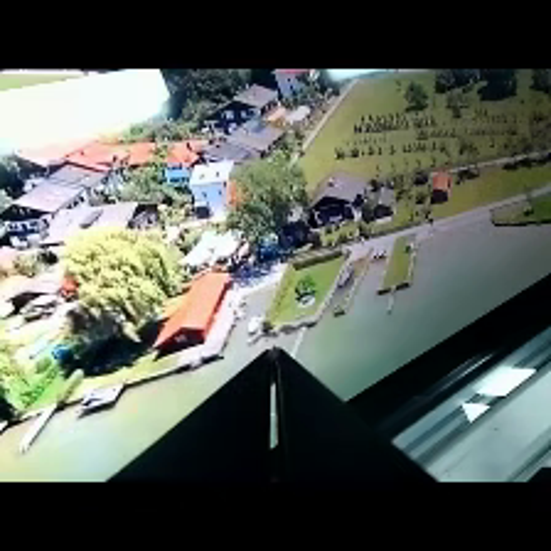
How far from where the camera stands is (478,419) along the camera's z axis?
0.669 meters

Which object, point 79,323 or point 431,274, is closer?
point 79,323

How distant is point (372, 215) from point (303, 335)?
157mm

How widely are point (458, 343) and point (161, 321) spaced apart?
354 millimetres

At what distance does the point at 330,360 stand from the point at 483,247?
26.0 cm

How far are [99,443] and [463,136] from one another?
0.532 metres

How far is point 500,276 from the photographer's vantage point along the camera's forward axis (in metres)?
0.697

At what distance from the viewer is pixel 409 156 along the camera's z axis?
0.652 meters

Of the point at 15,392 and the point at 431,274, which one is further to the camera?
the point at 431,274

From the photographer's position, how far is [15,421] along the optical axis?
0.427 meters

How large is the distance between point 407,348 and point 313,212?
0.562 feet

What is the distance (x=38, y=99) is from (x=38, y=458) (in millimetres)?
282

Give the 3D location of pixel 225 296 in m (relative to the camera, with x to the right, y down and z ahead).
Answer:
(-0.028, 0.010, 0.524)

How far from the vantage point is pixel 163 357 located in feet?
1.588

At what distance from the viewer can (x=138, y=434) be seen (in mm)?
464

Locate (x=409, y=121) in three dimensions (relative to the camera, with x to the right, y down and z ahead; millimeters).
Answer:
(171, -183, 661)

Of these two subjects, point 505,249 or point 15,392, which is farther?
point 505,249

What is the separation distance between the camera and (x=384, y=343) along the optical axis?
596 millimetres

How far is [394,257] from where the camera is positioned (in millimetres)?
617

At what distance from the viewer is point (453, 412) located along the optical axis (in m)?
0.652

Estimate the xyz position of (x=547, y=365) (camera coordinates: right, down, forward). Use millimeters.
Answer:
(361, 100, 734)
